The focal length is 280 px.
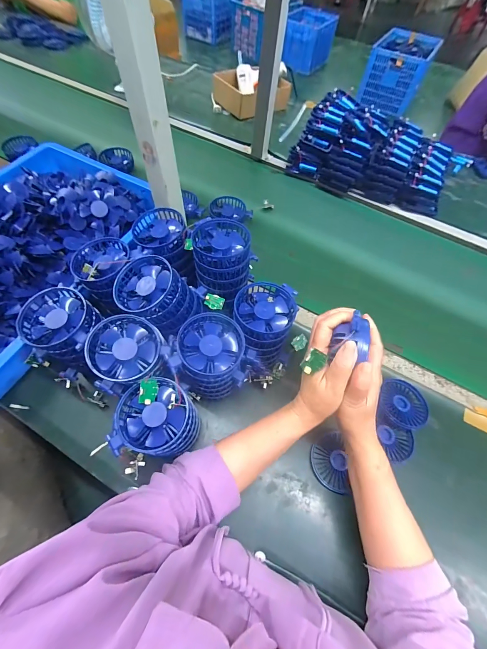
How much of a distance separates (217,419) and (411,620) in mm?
322

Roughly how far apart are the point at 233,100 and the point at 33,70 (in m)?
0.812

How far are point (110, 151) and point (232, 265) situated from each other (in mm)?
599

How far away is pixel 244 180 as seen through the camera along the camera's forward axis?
2.830ft

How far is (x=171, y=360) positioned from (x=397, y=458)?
0.378 meters

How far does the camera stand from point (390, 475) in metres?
0.343

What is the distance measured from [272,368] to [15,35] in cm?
163.8

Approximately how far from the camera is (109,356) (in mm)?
372

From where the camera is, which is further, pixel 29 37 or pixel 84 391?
pixel 29 37

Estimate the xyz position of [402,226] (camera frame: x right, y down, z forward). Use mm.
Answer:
(443, -272, 789)

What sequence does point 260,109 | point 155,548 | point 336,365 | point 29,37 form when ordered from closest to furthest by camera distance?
1. point 155,548
2. point 336,365
3. point 260,109
4. point 29,37

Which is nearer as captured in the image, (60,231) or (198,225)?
(198,225)

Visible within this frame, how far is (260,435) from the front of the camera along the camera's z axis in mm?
374

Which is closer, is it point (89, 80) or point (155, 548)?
point (155, 548)

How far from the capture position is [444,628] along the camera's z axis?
271 mm

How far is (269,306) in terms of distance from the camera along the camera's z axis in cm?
41.7

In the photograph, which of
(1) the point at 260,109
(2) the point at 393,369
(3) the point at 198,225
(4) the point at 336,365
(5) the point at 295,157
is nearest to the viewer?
(4) the point at 336,365

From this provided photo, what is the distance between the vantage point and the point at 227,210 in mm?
687

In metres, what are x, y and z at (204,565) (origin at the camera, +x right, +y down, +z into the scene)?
(-0.033, 0.207, 0.243)

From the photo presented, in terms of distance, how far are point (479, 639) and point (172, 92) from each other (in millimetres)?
1536

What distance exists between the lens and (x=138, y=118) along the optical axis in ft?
1.285

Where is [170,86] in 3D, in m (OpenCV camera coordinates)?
(-0.269, -0.881, 1.046)

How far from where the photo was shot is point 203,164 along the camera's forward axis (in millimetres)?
806
